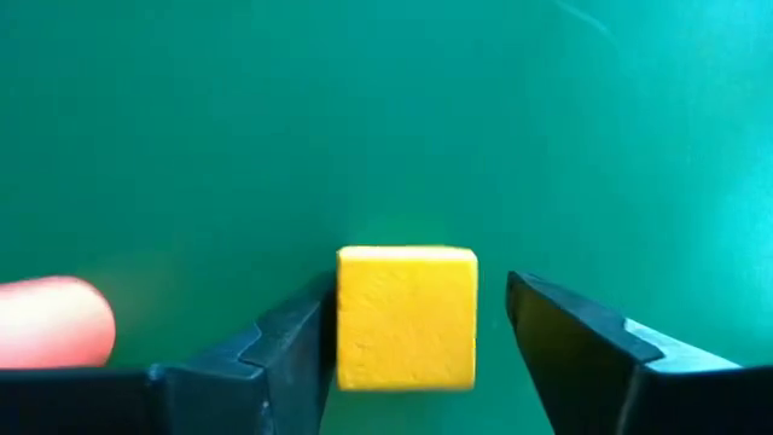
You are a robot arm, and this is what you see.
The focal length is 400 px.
For horizontal centring in the image, the orange cylinder @ column 57, row 320 has to move to the right.
In the image, the yellow block @ column 406, row 284 is, relative to the orange cylinder @ column 57, row 320, on the right.
